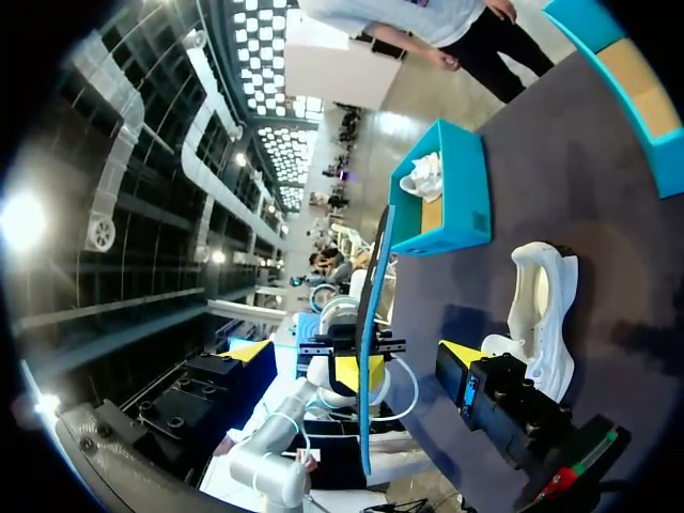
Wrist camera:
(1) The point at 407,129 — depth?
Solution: 3.1 m
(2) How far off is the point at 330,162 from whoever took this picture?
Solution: 7.0 m
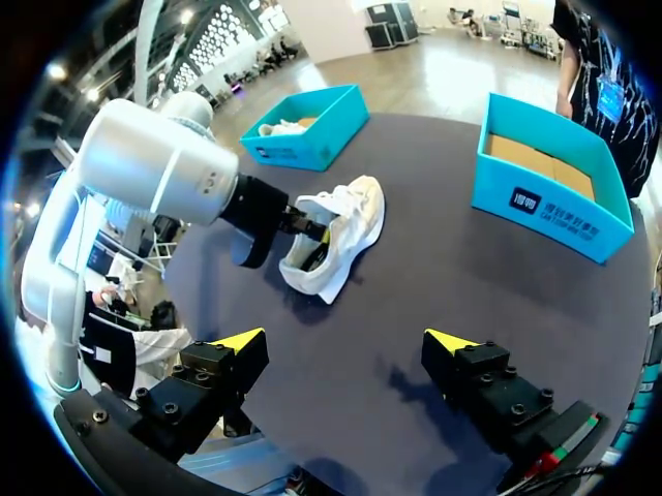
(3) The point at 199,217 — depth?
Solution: 0.2 m
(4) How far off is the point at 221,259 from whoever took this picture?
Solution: 0.6 m
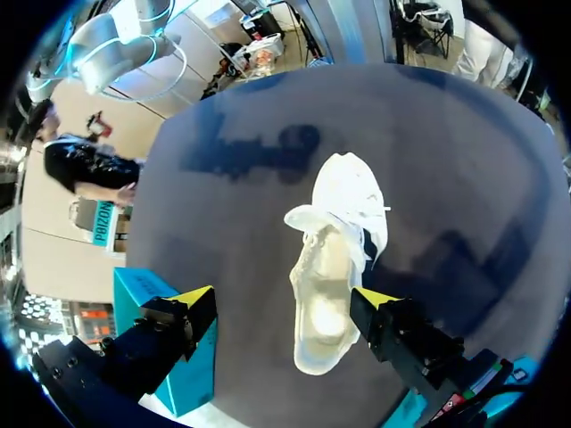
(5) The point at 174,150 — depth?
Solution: 0.6 m
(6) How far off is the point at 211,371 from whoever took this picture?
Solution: 0.3 m
